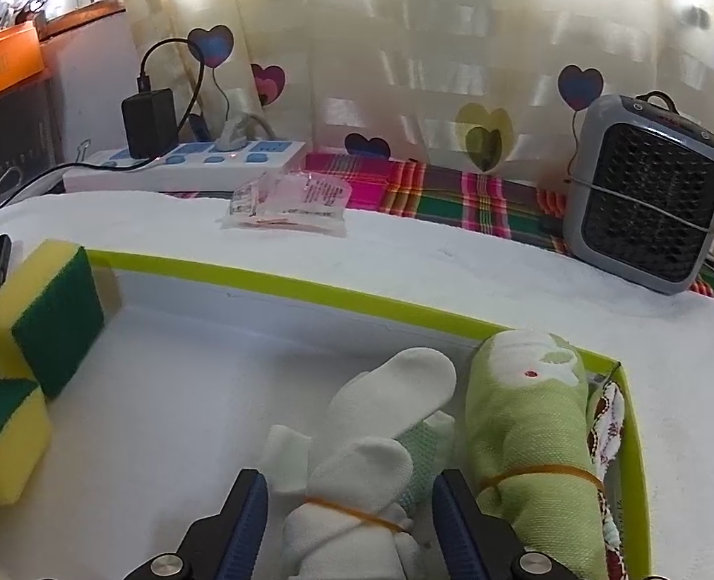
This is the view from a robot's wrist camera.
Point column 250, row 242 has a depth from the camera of 267 millimetres.
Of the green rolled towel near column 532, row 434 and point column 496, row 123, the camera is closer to the green rolled towel near column 532, row 434.
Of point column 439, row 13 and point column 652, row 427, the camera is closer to point column 652, row 427.
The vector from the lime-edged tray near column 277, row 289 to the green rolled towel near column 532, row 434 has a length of 114 millimetres.
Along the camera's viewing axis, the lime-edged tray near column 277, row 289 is 177 millimetres out.
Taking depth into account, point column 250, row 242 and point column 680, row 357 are 275 millimetres apart.
